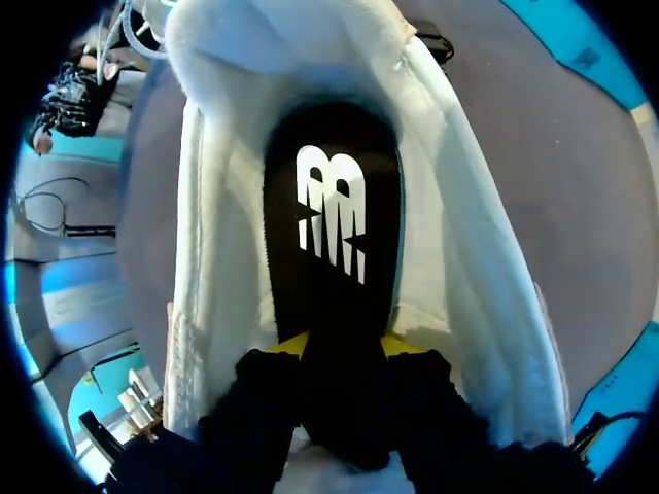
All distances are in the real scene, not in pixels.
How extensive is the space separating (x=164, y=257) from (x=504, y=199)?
29.0 cm

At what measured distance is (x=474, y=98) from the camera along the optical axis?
4.06 inches

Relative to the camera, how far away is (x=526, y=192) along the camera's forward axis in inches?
4.07

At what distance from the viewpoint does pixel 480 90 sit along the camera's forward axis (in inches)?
3.98

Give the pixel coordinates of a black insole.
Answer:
[330,206]

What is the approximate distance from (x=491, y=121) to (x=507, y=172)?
3.8 centimetres

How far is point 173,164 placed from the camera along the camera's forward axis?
0.15m

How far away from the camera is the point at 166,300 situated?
167 mm

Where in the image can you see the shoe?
[453, 268]

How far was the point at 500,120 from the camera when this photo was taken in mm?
101

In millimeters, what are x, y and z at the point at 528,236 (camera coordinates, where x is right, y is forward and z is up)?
(123, 106, 11)

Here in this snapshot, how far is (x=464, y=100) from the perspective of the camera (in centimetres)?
10.5

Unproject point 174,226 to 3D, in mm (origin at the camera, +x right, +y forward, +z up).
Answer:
(-158, 156, 24)

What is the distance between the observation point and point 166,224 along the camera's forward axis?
6.23 inches

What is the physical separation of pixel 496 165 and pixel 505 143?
0.81 inches

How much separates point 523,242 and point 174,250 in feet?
0.92
